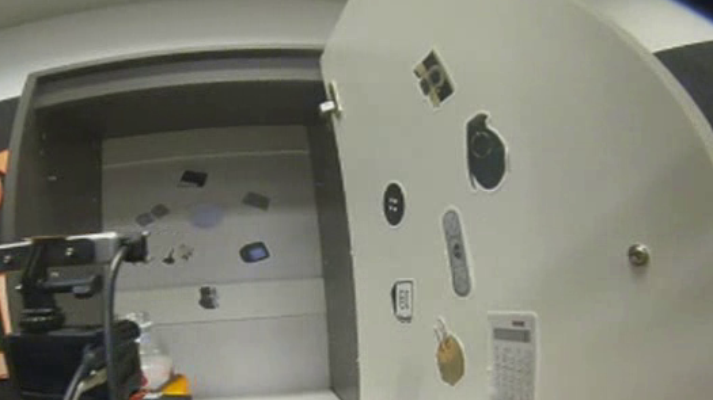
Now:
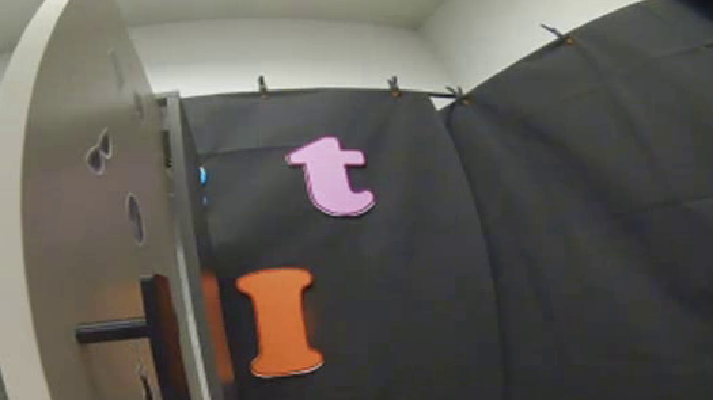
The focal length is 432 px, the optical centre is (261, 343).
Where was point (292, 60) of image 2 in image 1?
hidden
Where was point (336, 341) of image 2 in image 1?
hidden
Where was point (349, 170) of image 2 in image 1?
hidden
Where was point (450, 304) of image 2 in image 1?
hidden
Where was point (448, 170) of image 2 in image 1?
hidden
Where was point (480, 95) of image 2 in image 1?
hidden
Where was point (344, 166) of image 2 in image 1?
hidden
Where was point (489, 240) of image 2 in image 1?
hidden
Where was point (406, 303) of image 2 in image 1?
hidden
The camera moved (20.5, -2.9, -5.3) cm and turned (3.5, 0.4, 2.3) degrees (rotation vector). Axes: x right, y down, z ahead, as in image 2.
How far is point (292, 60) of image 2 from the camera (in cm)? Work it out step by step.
Match in image 1: hidden, so can't triangulate
Depth ≈ 148.8 cm
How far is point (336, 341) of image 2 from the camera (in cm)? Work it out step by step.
Match in image 1: hidden, so can't triangulate
Depth ≈ 105.5 cm
